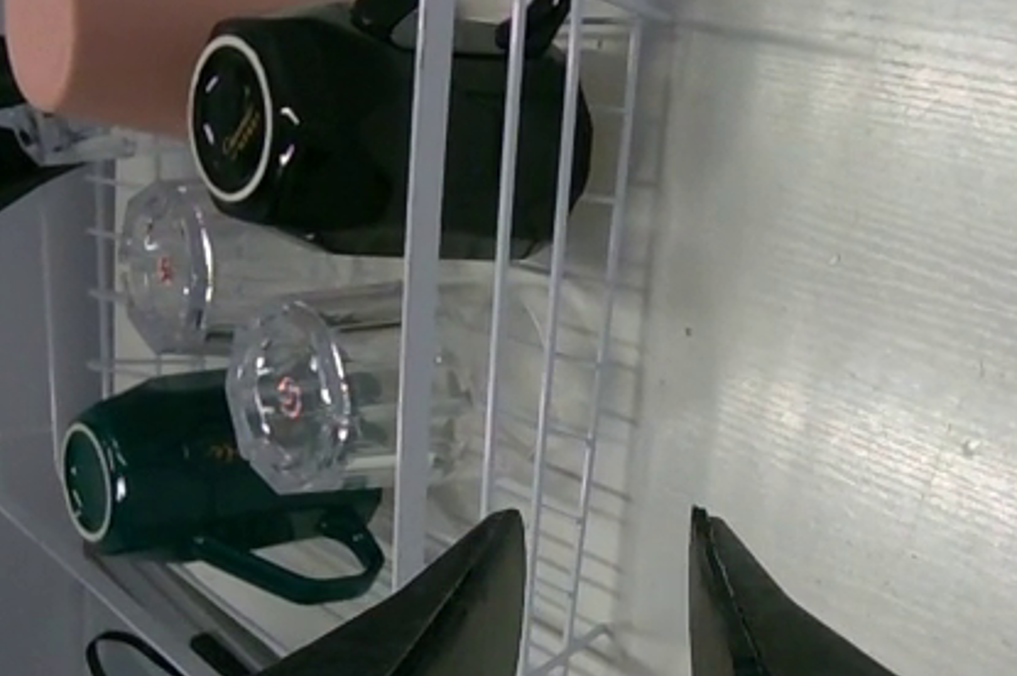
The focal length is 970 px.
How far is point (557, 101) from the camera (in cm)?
33.1
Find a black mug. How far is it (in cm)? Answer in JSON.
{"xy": [300, 108], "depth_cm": 26.9}
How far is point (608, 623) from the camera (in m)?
0.392
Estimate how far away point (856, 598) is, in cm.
31.5
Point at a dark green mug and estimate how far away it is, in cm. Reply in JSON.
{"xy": [158, 481], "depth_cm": 36.5}
